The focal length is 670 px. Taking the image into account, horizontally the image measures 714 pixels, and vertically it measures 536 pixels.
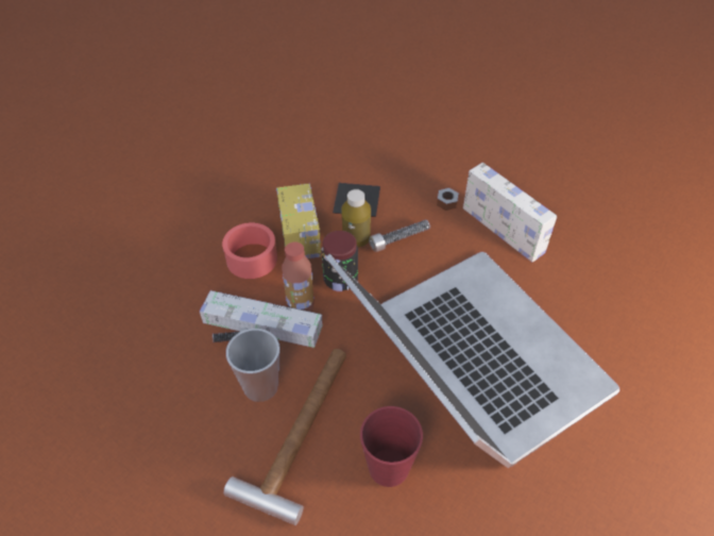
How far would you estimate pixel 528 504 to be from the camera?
0.950 m

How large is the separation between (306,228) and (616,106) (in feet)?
2.704

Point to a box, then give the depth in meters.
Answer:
(508,212), 1.220 meters

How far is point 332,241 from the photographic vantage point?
1139 millimetres

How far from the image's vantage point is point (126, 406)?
1.055 meters

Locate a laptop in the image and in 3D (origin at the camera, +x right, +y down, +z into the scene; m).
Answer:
(491,356), at (0.219, 0.145, 1.093)

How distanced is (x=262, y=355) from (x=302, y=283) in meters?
0.133

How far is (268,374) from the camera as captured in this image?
3.263 feet

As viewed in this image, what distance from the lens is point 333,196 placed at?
1.351 meters

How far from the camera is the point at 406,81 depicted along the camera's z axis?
1.599 meters

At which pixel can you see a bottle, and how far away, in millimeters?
(298, 278), 1089 millimeters

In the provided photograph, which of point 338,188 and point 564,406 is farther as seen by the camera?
point 338,188

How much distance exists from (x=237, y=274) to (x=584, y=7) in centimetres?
125.1

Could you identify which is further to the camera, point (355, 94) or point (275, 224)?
point (355, 94)

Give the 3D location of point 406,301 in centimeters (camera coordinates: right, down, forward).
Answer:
(8.6, 5.8, 116.7)

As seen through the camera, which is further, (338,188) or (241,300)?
(338,188)

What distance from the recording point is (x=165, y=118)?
151.0cm

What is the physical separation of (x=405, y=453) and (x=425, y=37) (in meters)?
1.135

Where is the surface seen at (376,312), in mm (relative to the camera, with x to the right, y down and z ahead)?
(27, 60, 921)

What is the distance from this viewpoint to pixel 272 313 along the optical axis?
1.126m
